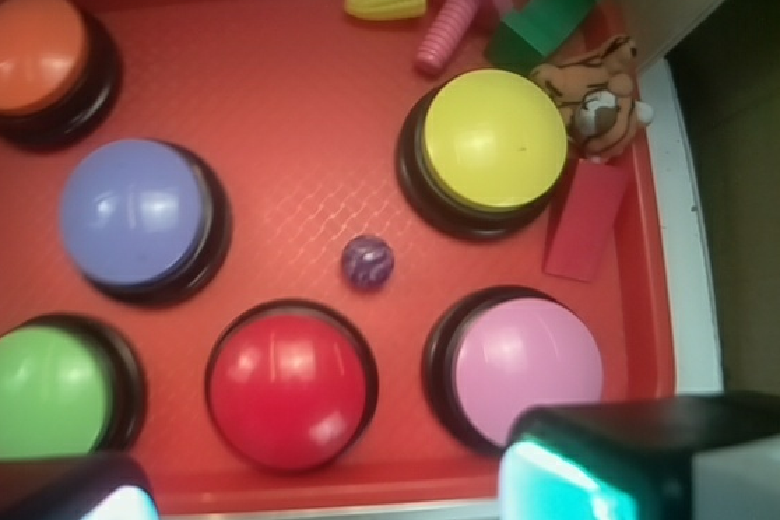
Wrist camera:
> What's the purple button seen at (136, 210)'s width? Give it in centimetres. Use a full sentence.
A grasp on the purple button seen at (136, 210) requires a jaw opening of about 7.1cm.
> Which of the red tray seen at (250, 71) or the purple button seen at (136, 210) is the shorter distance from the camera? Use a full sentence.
Of the red tray seen at (250, 71) and the purple button seen at (136, 210), nearest the camera position is the purple button.
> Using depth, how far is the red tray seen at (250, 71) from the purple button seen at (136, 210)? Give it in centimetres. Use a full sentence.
A string stretched from the red tray seen at (250, 71) to the purple button seen at (136, 210) would measure 10.7cm.
